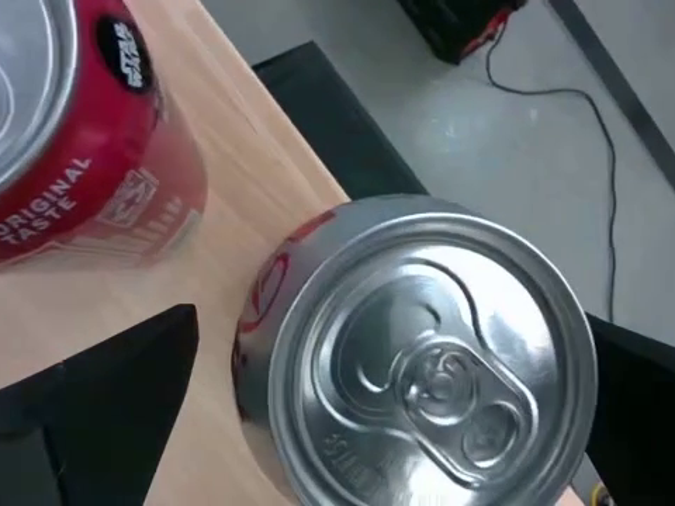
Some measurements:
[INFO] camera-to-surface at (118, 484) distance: 7.3 cm.
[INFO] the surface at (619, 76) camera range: 126.8 cm.
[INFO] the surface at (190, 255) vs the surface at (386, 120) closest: The surface at (190, 255).
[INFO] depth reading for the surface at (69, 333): 17.4 cm.
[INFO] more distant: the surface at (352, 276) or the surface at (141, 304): The surface at (141, 304).
